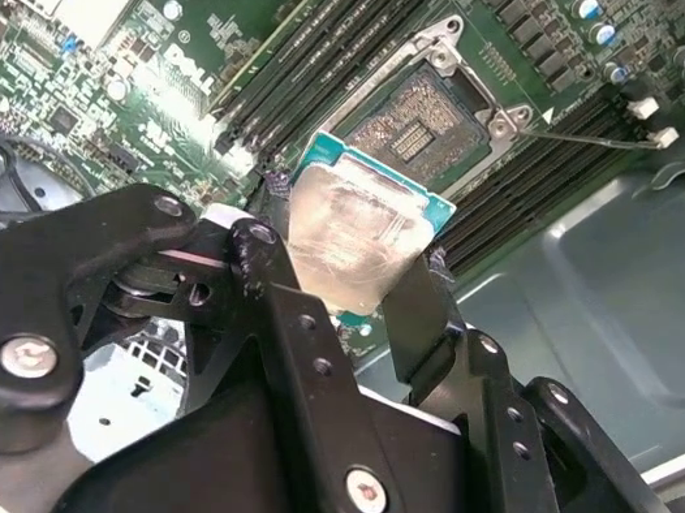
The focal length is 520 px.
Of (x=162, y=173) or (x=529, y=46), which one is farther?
(x=162, y=173)

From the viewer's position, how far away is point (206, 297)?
0.353ft

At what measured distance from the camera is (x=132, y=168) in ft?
0.864

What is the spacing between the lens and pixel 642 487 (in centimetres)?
9.6

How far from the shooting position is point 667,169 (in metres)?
0.257

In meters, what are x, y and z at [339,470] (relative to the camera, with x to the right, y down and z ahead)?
(0.000, 0.026, 0.062)

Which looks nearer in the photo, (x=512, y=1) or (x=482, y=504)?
(x=482, y=504)

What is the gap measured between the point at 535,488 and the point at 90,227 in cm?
8.2

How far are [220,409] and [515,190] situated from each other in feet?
0.788

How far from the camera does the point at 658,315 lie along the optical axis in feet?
0.712

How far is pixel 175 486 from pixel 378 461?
2.6cm

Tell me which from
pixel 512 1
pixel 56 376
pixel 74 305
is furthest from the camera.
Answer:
pixel 512 1

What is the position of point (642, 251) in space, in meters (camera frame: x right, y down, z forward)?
(0.137, -0.002, 0.243)

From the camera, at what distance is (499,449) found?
0.082m

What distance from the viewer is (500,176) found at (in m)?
0.272

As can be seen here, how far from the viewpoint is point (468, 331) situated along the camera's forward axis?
4.94 inches

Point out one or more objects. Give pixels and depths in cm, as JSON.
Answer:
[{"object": "cpu", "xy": [358, 228], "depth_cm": 14.5}]

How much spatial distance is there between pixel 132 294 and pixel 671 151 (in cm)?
27.0
